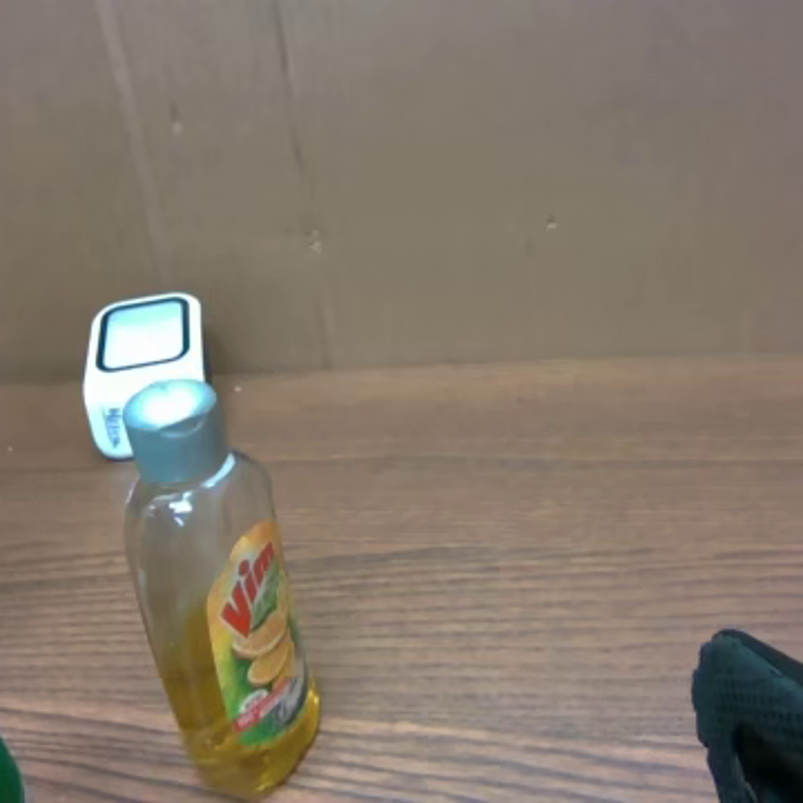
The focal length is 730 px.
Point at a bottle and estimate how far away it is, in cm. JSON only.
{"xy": [201, 527], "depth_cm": 24.0}
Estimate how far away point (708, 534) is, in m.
0.39
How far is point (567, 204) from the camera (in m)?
0.56
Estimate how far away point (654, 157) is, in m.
0.53
